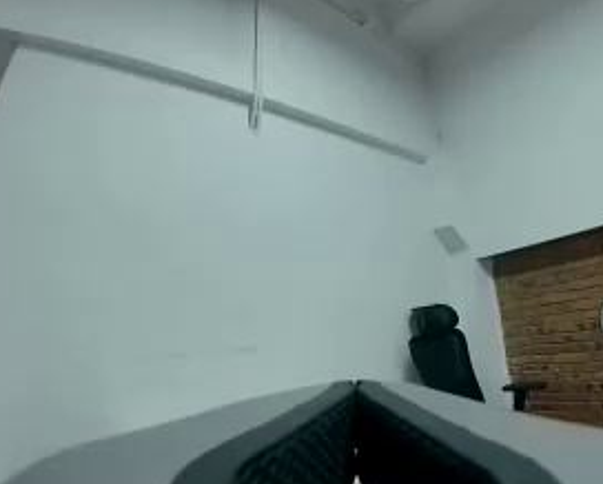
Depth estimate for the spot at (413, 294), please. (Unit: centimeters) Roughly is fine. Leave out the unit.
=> 180
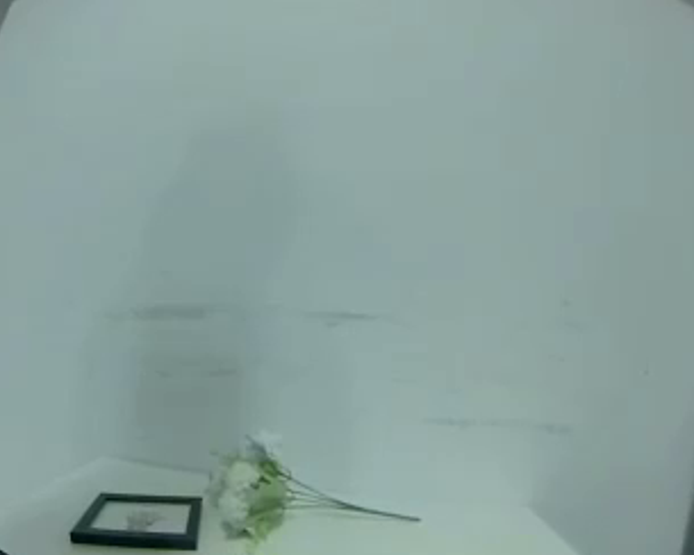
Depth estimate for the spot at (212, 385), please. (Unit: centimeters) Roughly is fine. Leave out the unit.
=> 52
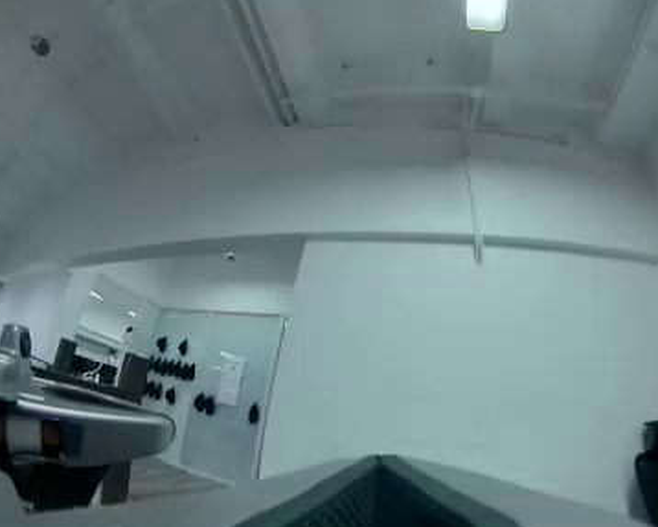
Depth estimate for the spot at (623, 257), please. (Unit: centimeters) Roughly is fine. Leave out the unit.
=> 112
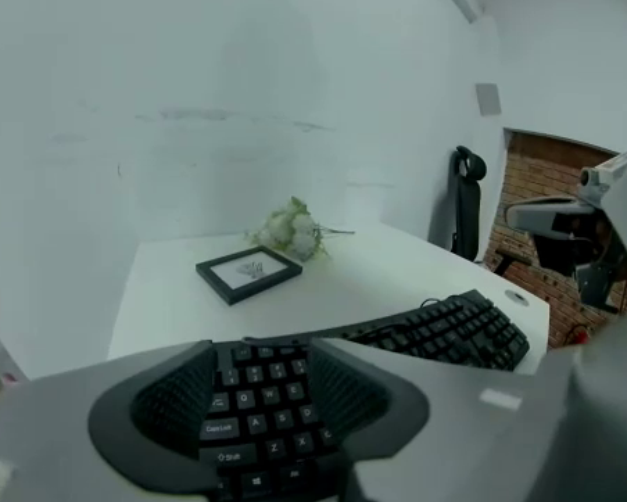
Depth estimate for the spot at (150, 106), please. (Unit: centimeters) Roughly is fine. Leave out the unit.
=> 28
